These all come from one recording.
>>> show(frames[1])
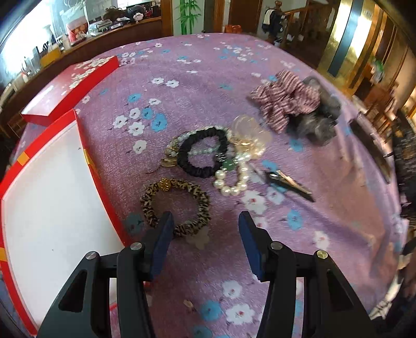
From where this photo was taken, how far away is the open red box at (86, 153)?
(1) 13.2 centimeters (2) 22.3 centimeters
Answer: 1
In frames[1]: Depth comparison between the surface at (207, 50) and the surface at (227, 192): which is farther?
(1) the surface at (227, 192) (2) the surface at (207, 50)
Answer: 2
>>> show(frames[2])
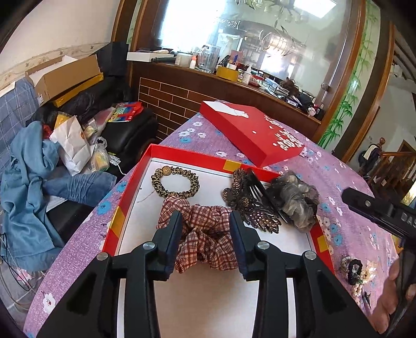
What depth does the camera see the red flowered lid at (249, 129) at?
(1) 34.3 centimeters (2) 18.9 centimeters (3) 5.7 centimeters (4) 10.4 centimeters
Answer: 1
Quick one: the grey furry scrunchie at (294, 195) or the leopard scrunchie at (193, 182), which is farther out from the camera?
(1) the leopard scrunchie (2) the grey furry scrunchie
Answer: 1
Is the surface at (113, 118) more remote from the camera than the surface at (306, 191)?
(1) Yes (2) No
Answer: 1
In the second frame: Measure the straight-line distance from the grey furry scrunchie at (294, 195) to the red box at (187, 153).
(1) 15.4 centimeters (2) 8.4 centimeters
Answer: 1
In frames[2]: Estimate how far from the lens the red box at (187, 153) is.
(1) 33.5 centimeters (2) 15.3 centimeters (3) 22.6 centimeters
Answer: 3
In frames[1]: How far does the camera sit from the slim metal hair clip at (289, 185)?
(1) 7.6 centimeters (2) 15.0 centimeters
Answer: 2
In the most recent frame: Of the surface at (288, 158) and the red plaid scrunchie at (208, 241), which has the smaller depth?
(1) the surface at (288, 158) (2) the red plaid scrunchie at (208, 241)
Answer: 2
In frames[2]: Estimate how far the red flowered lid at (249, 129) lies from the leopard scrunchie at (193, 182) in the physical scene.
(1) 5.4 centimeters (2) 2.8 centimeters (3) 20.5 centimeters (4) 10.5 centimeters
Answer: 3
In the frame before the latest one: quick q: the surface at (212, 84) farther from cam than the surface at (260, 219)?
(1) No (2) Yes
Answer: 2
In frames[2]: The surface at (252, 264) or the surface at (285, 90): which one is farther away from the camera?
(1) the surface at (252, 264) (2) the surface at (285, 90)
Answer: 2
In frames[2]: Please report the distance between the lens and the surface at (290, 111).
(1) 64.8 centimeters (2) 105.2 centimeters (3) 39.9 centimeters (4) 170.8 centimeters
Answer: 1
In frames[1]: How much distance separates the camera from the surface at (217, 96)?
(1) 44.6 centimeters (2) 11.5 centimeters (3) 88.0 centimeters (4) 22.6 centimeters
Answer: 4
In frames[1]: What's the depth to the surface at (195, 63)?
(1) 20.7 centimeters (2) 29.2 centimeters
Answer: 2
